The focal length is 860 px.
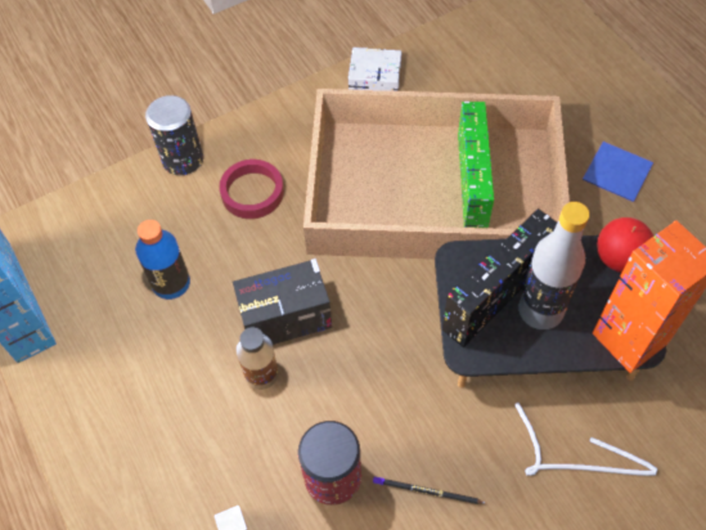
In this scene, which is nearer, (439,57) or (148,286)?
(148,286)

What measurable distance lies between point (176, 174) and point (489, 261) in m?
0.549

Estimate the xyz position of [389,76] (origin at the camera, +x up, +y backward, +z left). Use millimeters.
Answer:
(314, -1425, -60)

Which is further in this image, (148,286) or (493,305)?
(148,286)

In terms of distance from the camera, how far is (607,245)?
112.9 centimetres

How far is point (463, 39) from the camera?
59.13 inches

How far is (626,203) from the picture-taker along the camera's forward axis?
4.331 ft

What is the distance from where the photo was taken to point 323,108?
136.7 cm

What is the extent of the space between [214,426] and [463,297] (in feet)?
1.247

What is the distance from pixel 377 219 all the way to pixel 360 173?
9.1cm

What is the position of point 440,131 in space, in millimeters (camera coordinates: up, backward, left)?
(217, -1395, -143)

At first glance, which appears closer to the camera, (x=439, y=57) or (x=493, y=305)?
(x=493, y=305)

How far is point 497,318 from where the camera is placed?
44.80 inches

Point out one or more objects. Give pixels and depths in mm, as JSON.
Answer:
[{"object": "pencil", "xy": [427, 490], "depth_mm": 1100}, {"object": "bottle", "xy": [257, 359], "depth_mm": 1109}]

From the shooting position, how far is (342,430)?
1036 mm

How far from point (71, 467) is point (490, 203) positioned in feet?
2.195

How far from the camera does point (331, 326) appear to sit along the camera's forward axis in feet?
3.999

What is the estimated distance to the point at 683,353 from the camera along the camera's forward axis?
3.915ft
